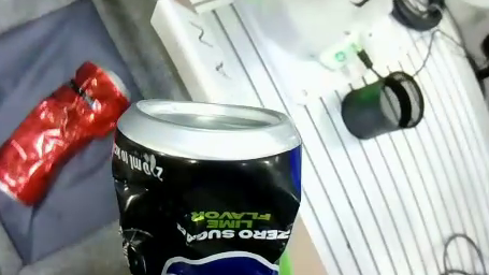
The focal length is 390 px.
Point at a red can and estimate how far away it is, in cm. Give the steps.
Location: (57, 130)
Edge pixels: (34, 108), (77, 152)
Apparent size = √((77 - 34)² + (152 - 108)²) = 62 px
Real size ≈ 5.0 cm
Depth = focal length · real size / apparent size = 390 · 5.0 / 62 = 31.5 cm
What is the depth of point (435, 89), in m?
0.597
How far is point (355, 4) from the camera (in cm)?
39.6
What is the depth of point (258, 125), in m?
0.105
